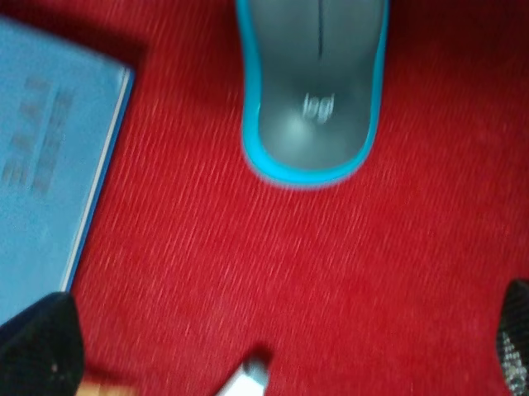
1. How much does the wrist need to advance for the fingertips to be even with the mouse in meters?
0.078 meters
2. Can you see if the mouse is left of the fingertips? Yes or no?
no
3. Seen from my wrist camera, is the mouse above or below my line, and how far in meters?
0.044 meters up
